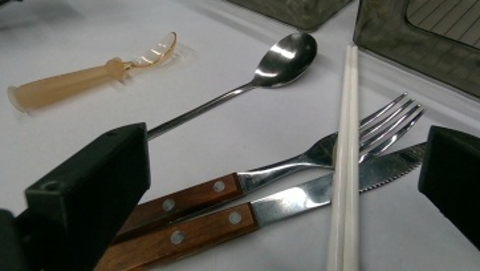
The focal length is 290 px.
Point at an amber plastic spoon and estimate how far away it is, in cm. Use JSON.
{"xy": [86, 83], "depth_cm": 22.1}
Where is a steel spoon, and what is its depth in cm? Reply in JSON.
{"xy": [269, 75], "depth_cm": 19.9}
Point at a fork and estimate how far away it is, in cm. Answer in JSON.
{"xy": [325, 152], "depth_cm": 16.0}
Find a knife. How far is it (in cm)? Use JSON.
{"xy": [292, 202], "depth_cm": 14.2}
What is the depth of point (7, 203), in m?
0.166
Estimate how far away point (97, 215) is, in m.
0.066
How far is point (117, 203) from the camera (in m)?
0.074
